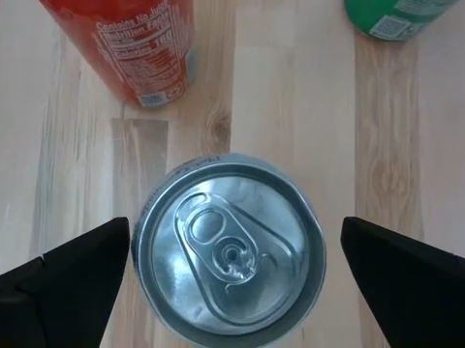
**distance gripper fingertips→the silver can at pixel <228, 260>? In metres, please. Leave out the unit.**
0.013

